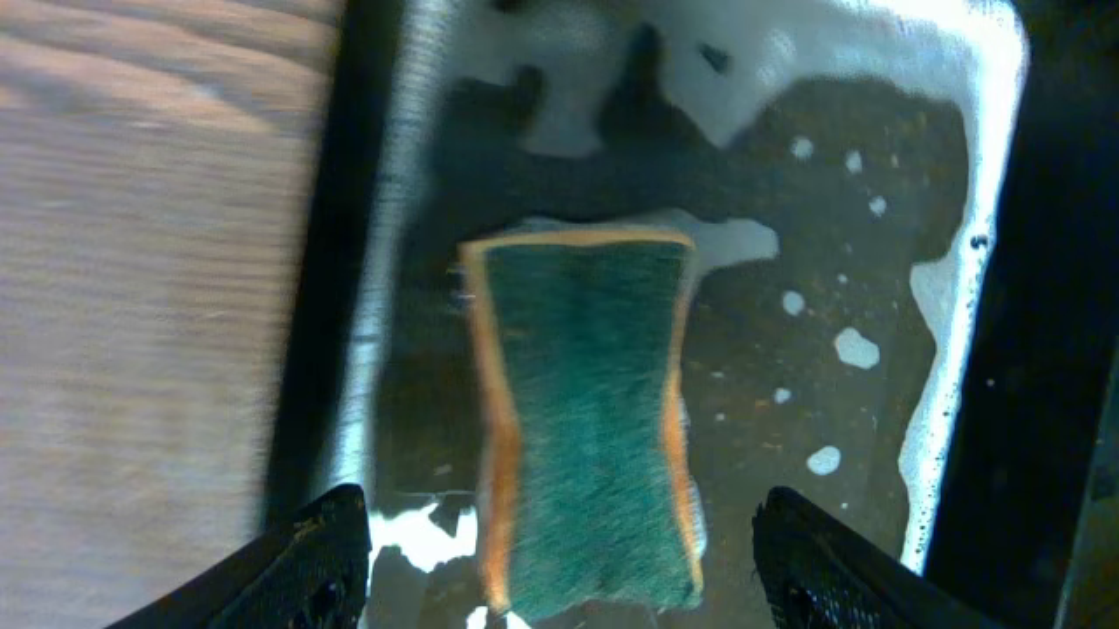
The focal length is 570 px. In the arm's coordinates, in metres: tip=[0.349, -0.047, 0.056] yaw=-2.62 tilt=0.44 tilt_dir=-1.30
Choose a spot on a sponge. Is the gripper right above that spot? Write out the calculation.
Sponge: pixel (591, 532)
Where the gripper would land: (541, 456)
Error right in the picture ~ 0.012 m
Error up in the picture ~ -0.019 m
Picture right, in the arm's axes = (cos(yaw), sin(yaw)) = (cos(-2.62), sin(-2.62)) = (-0.867, -0.498)
Picture up, in the arm's axes = (-sin(yaw), cos(yaw)) = (0.498, -0.867)
Move = error right * picture right + error up * picture up = 0.012 * (-0.867, -0.498) + (-0.019) * (0.498, -0.867) = (-0.020, 0.010) m
Target = tip + move = (0.349, -0.047) + (-0.020, 0.010) = (0.329, -0.037) m
Length of the move = sqrt((-0.020)**2 + 0.010**2) = 0.022 m
Lined up (within 0.02 m)? 0.022 >= 0.02, so no
